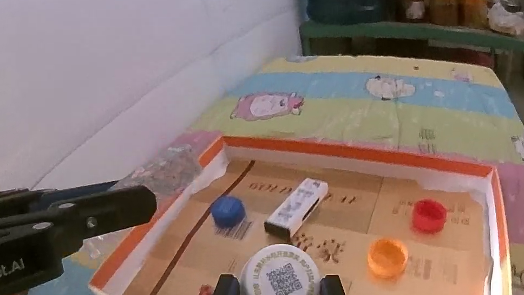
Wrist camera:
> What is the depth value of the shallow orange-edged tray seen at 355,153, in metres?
0.325 m.
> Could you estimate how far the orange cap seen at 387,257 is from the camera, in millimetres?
242 mm.
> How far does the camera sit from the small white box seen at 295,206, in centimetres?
28.8 cm.
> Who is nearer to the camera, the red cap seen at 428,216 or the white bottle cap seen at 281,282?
The white bottle cap.
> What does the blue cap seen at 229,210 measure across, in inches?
1.2 in.
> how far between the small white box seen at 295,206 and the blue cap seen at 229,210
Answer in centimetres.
5.9 cm.
